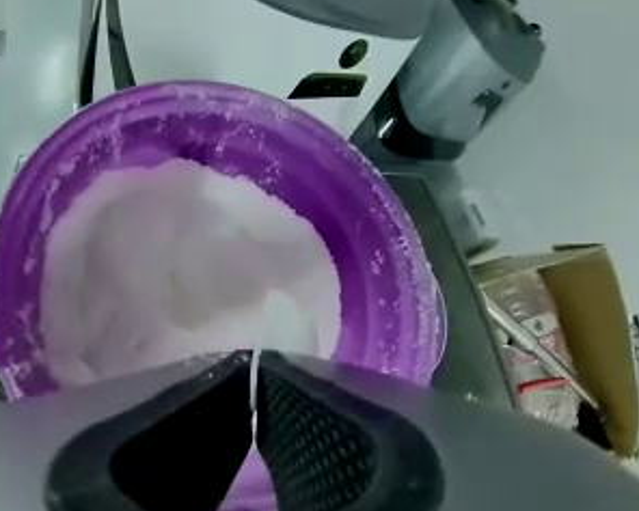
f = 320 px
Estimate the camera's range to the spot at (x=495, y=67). 74.6 centimeters
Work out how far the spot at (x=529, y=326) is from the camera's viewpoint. 73.2 centimeters
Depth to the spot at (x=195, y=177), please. 15.2 centimeters
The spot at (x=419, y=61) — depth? 78.3 centimeters
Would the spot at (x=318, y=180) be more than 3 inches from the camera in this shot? Yep
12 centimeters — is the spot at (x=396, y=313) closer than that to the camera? Nope
